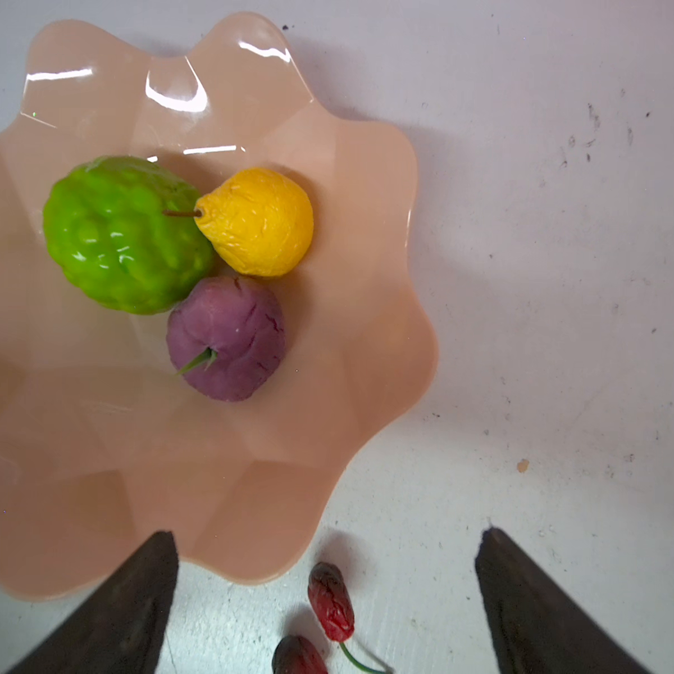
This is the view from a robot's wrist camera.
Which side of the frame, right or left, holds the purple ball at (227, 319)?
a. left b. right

a

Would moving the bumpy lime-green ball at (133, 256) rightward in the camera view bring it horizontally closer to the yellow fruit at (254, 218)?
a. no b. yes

b

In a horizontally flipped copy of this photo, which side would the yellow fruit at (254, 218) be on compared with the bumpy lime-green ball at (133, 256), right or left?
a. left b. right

a

